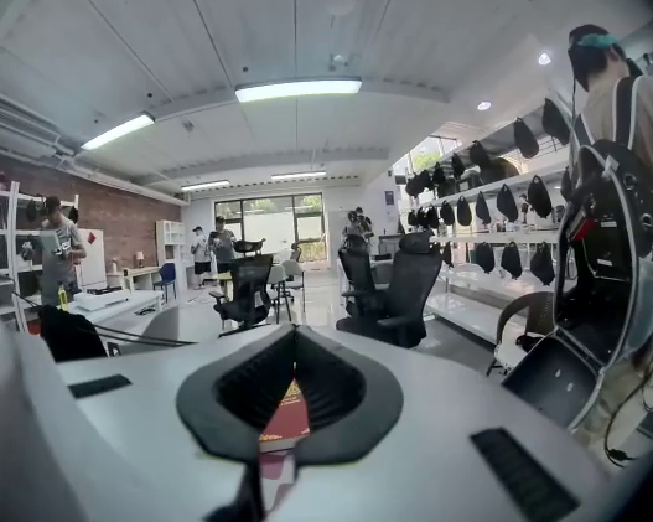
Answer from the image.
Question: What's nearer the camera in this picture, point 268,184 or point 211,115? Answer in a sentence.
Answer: Pretty sure it's point 211,115.

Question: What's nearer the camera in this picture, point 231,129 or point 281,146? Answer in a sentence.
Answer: Pretty sure it's point 231,129.

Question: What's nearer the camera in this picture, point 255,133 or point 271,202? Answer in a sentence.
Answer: Pretty sure it's point 255,133.

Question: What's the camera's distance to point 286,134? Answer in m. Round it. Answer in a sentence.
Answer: I'd estimate 2.6 metres.

